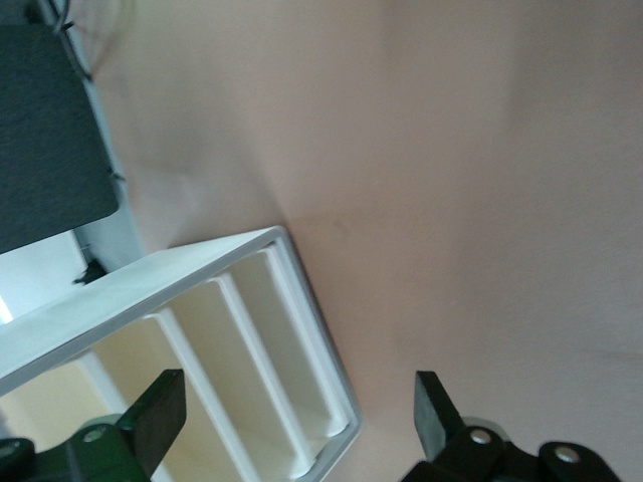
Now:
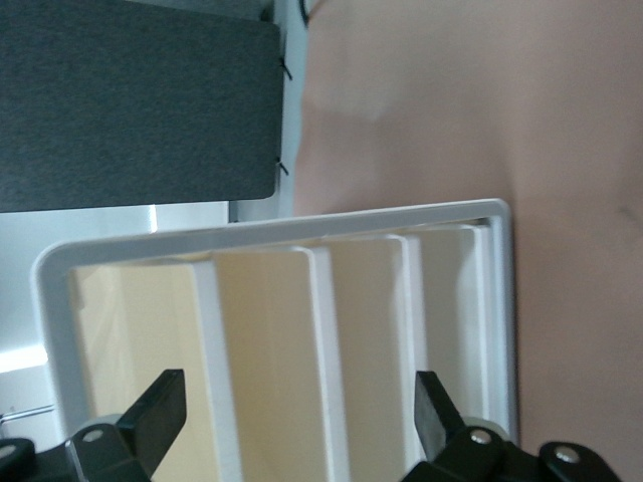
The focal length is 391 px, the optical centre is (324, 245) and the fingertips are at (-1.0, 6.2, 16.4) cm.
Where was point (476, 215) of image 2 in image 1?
[264, 243]
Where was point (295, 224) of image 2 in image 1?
[140, 305]
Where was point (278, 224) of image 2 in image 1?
[129, 309]
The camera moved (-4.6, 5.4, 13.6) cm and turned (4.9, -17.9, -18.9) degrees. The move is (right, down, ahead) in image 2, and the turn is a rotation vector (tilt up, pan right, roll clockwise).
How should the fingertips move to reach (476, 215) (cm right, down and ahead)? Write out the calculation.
Match in image 1: (264, 243)
Lens distortion: small
With the camera's turn undone = (264, 243) rotated by (-4.9, 17.9, 18.9) degrees = (383, 277)
Disparity in x = 383 - 476 = -93 px
Pixels from centre = 383 - 324 = 59 px
Depth = (focal length · move right - pixels from centre · move ahead) / disparity = (391 · (-4.6) - 59 · 13.6) / (-93) = (-1798.6 - 802.4) / (-93) = -2601 / (-93) = 28.0 cm
Right of the camera = (x - centre x) · depth / focal length = (476 - 324) · 28.0 / 391 = 10.9 cm
Down from the camera = (y - centre y) · depth / focal length = (215 - 245) · 28.0 / 391 = -2.1 cm
From the fingertips = (right, down, depth) - fingertips = (10.9, -2.1, 28.0) - (-1.0, 6.2, 16.4) = (11.9, -8.3, 11.6) cm
Would closing now pinch that exact spot? no
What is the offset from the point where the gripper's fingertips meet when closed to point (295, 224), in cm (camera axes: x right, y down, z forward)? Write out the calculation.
Match in image 1: (140, 305)
Lens distortion: small
With the camera's turn undone = (140, 305) rotated by (-4.9, 17.9, 18.9) degrees = (257, 293)
Disparity in y = 293 - 224 = 69 px
Pixels from centre = 293 - 245 = 48 px
Depth = (focal length · move down - pixels from centre · move ahead) / disparity = (391 · 5.4 - 48 · 13.6) / 69 = (2111.4 - 652.8) / 69 = 1458.6 / 69 = 21.1 cm
Right of the camera = (x - centre x) · depth / focal length = (295 - 324) · 21.1 / 391 = -1.6 cm
Down from the camera = (y - centre y) · depth / focal length = (224 - 245) · 21.1 / 391 = -1.1 cm
From the fingertips = (right, down, depth) - fingertips = (-1.6, -1.1, 21.1) - (-1.0, 6.2, 16.4) = (-0.6, -7.3, 4.7) cm
Would closing now pinch that exact spot? no
